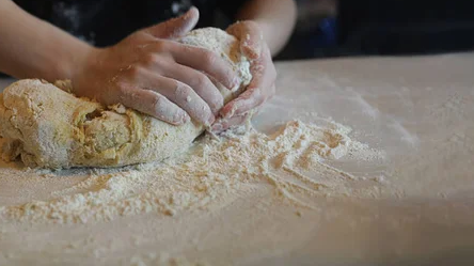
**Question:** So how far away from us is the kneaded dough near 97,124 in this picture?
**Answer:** The depth is 795 millimetres.

